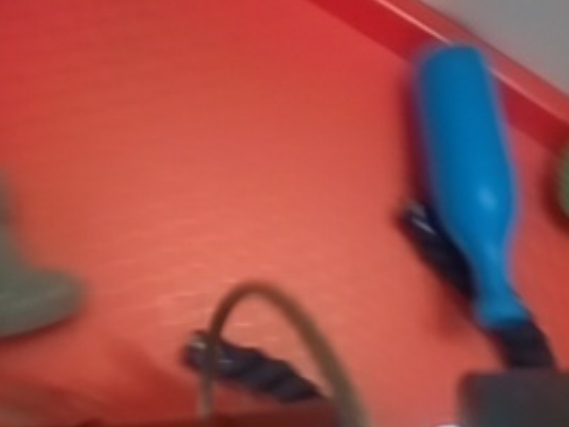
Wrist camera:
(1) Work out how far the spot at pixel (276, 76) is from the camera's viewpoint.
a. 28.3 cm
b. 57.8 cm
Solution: a
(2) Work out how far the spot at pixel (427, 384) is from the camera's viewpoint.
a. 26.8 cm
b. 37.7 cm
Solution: a
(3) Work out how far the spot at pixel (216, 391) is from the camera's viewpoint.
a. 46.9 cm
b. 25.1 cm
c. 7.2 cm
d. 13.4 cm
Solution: b
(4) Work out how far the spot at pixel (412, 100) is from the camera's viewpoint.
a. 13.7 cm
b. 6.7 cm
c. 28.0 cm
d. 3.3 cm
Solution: c
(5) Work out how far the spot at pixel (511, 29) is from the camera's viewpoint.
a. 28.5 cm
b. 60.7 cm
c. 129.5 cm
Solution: a
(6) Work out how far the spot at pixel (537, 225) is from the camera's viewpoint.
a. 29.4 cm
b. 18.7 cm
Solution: a
